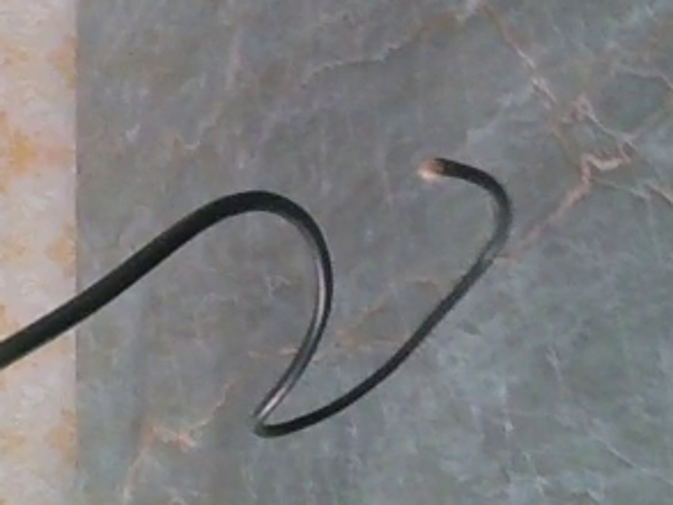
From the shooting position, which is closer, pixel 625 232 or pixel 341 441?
pixel 625 232

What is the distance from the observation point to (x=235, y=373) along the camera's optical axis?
39.4 centimetres

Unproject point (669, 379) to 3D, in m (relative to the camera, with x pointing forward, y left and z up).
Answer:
(0.206, -0.076, -0.029)

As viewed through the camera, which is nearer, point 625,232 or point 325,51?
point 625,232

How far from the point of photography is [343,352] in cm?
32.1

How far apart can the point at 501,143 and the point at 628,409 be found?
0.263 feet

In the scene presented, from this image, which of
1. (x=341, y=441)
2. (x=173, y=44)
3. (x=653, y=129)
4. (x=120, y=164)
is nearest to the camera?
(x=653, y=129)

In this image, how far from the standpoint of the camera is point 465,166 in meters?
0.264

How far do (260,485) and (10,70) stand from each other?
41.3cm

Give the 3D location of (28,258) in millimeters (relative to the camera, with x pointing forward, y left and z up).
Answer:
(659, 228, -4)

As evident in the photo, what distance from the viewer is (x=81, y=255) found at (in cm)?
58.8

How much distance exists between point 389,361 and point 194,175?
0.176 meters

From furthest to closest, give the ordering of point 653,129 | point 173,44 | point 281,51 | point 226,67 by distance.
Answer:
1. point 173,44
2. point 226,67
3. point 281,51
4. point 653,129

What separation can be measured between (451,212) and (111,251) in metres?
0.313

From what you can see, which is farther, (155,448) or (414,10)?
(155,448)

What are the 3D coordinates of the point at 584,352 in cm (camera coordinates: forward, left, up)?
(22.7, -6.2, -2.5)

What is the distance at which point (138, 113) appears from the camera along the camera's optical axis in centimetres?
49.3

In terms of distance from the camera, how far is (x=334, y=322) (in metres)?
0.325

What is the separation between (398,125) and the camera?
293 millimetres

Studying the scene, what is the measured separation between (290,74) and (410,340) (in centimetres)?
12.5

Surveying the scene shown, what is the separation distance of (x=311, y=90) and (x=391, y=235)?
0.246 ft

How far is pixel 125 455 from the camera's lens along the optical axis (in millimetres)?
516

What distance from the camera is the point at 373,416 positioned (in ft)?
1.004
